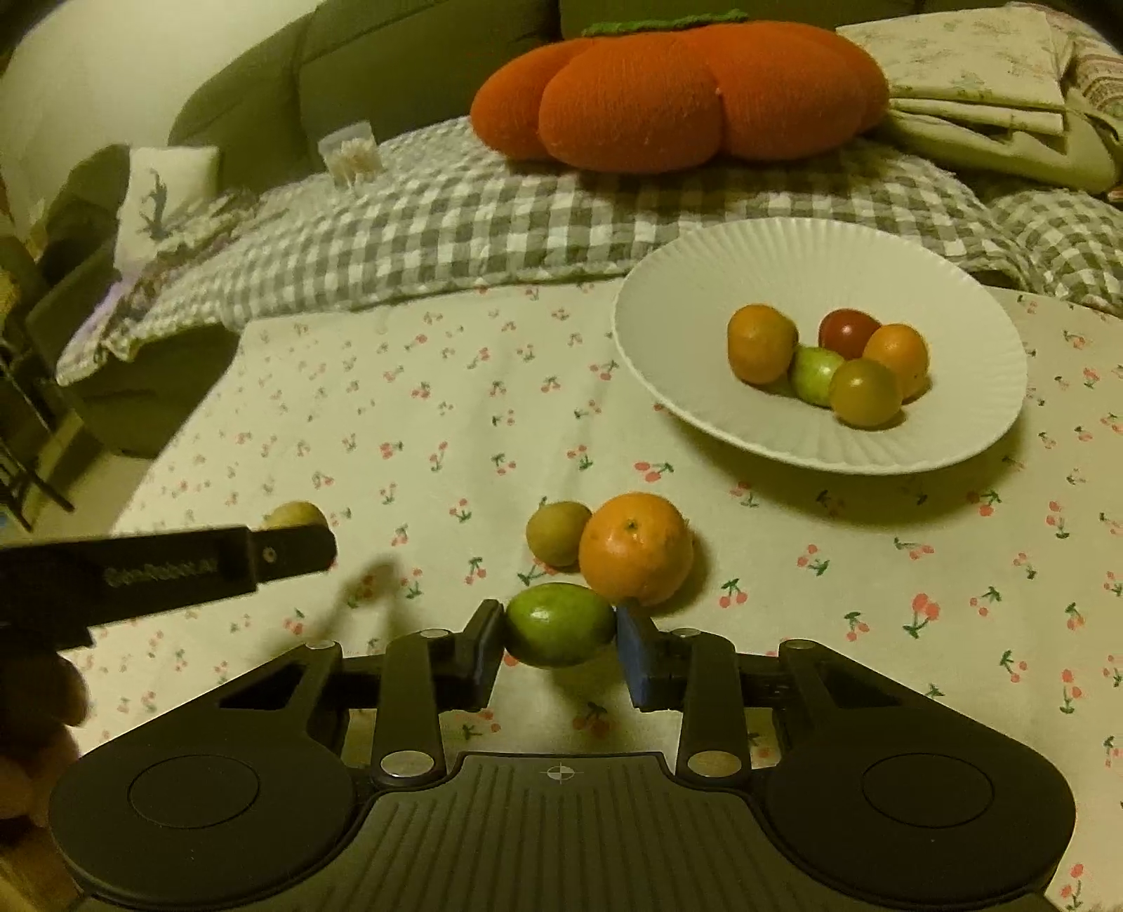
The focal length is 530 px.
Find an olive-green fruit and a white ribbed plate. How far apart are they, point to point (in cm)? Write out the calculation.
Olive-green fruit: at (559, 625), depth ≈ 12.7 cm
White ribbed plate: at (808, 267), depth ≈ 27.7 cm
Offset across the image ≈ 22.8 cm
Depth offset = 27.7 - 12.7 = 15.0 cm
Total distance = √(offset across the image² + depth offset²) = √(22.8² + 15.0²) = 27.3 cm
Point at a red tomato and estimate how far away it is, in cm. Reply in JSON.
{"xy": [844, 330], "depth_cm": 22.2}
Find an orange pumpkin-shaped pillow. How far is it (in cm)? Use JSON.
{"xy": [645, 102], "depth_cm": 26.9}
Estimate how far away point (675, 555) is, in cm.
17.7
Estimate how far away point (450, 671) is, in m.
0.093
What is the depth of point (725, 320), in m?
0.272
